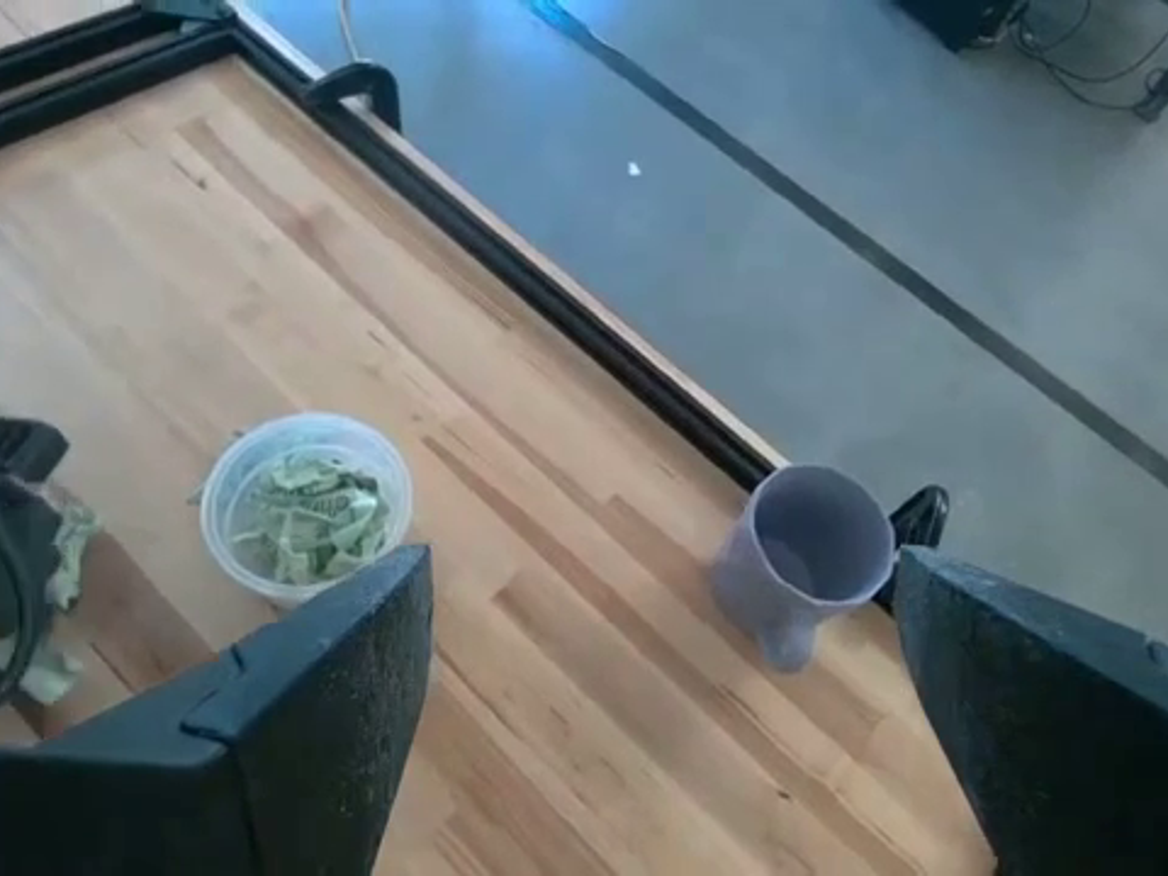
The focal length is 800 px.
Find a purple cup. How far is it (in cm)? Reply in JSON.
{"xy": [809, 560], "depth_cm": 50.4}
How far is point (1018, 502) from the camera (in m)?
1.647
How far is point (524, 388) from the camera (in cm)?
57.8
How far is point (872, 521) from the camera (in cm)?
46.7
